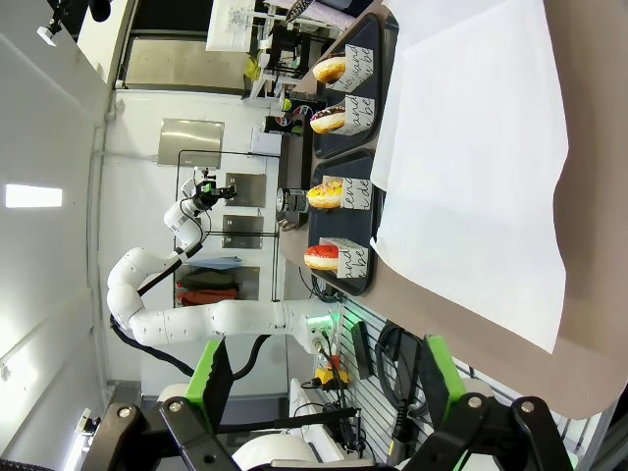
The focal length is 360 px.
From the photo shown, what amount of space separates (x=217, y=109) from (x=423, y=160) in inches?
111.11

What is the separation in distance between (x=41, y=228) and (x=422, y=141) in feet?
7.310

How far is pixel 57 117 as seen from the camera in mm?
1753

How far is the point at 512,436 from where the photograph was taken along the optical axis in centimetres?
8.4

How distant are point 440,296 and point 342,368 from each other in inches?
29.08

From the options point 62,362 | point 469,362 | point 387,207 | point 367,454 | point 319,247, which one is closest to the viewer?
point 469,362

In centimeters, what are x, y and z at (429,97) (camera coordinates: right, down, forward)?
(14.8, -18.7, 41.6)

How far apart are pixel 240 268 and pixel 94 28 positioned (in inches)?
105.01

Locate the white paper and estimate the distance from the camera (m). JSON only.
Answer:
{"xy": [471, 147], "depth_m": 0.354}

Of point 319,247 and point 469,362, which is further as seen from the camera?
point 319,247

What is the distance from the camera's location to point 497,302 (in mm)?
312

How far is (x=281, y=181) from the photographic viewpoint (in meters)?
1.167

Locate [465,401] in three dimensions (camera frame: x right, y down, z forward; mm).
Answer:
(46, 48, 93)

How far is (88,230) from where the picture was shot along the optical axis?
2456 mm

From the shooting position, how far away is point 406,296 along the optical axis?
1.628 feet

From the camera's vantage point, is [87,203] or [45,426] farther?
[87,203]

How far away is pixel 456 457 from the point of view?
0.235ft

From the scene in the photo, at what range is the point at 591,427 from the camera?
0.294 metres
